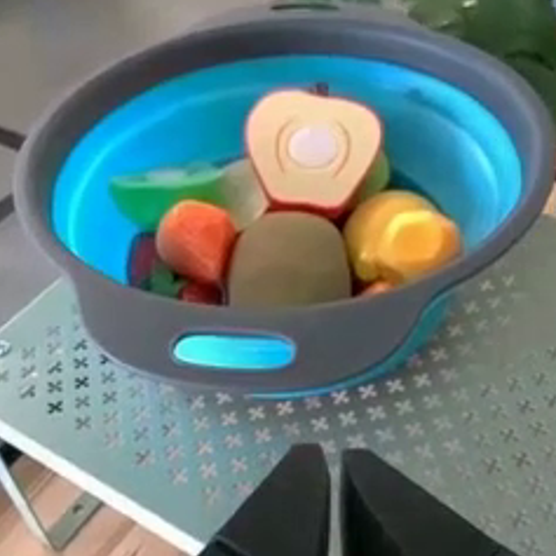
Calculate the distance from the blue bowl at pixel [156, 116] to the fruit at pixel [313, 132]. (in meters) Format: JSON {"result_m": 0.076}
